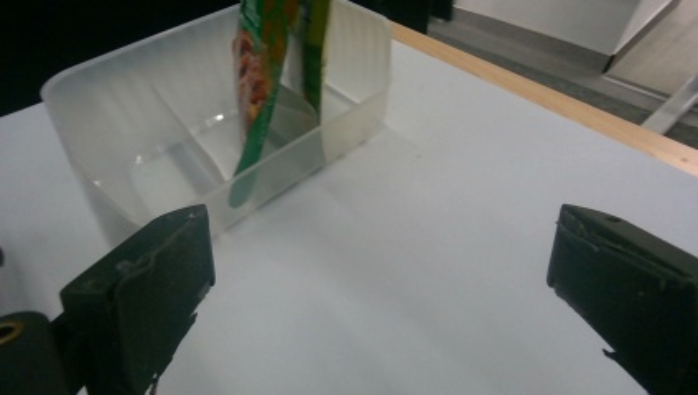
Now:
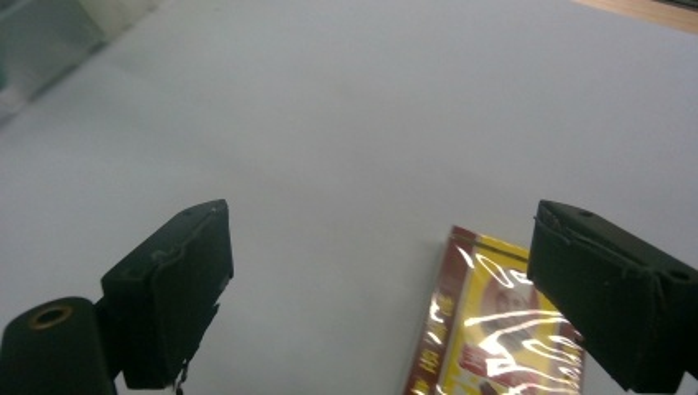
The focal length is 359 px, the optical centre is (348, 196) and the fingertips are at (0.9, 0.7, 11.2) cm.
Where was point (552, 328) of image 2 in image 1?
out of view
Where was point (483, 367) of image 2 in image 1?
out of view
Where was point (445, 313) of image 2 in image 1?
out of view
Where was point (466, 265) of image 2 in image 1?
out of view
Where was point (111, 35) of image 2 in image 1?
[328, 162]
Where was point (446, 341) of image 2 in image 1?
out of view
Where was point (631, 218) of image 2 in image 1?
out of view
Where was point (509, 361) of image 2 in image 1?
out of view
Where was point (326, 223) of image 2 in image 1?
out of view
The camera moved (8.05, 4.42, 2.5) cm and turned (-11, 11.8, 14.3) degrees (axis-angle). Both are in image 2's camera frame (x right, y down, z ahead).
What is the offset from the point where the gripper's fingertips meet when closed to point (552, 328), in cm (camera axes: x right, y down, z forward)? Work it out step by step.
Same point in image 1: out of view, so can't triangulate
Estimated depth ≈ 13.6 cm
Right of the camera = (x - centre x) · depth / focal length = (552 - 348) · 13.6 / 359 = 7.7 cm
Down from the camera = (y - centre y) · depth / focal length = (328 - 196) · 13.6 / 359 = 5.0 cm
Offset = (right, down, depth) - fingertips = (7.7, 5.0, 13.6) - (0.9, 0.7, 11.2) = (6.8, 4.3, 2.4) cm
Is that point where the fingertips would close? no
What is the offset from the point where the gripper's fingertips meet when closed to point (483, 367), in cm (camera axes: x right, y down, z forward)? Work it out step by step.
Same point in image 1: out of view, so can't triangulate
Estimated depth ≈ 13.1 cm
Right of the camera = (x - centre x) · depth / focal length = (483 - 348) · 13.1 / 359 = 4.9 cm
Down from the camera = (y - centre y) · depth / focal length = (367 - 196) · 13.1 / 359 = 6.2 cm
Offset = (right, down, depth) - fingertips = (4.9, 6.2, 13.1) - (0.9, 0.7, 11.2) = (4.0, 5.5, 1.9) cm
Is that point where the fingertips would close? no
